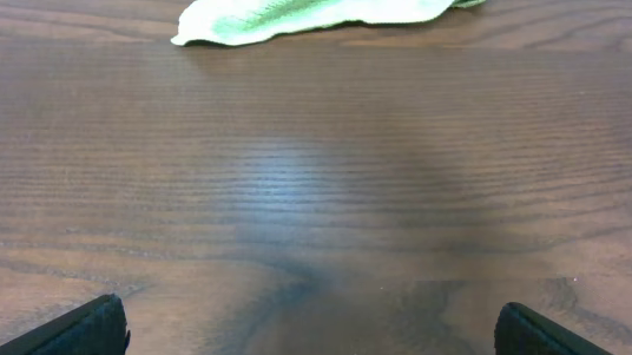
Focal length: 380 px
[INFO] the spot at (504, 58) distance from lens: 286 millimeters
[INFO] the spot at (466, 280) or the spot at (406, 148) farther away: the spot at (406, 148)
[INFO] line length the spot at (406, 148) to the spot at (500, 139): 62 millimeters
[INFO] the spot at (500, 139) depth value: 245 millimeters
[INFO] camera depth of the spot at (14, 219): 197 millimeters
[INFO] range to the spot at (94, 262): 188 millimeters
[INFO] the spot at (466, 280)–the spot at (504, 58) distance: 178 millimeters
